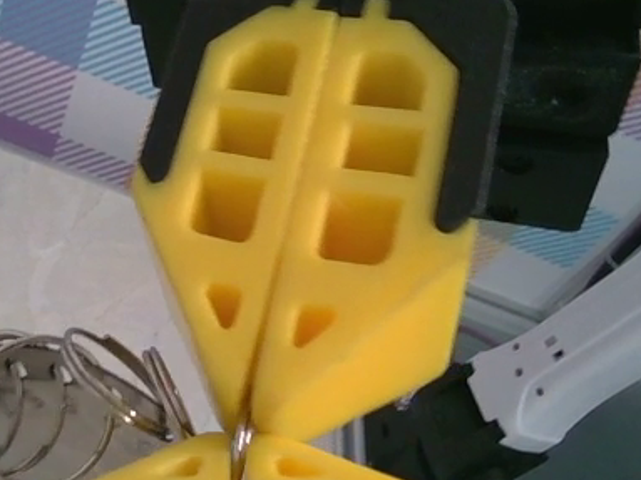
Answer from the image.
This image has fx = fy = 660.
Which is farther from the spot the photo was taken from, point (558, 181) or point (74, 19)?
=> point (74, 19)
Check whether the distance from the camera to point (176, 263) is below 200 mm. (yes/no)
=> Yes
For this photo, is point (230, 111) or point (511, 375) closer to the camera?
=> point (230, 111)
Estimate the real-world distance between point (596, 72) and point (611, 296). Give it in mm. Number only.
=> 345
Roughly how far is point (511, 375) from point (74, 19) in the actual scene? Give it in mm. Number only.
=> 505
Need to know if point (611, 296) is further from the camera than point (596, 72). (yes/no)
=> Yes
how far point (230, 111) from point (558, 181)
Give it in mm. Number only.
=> 79
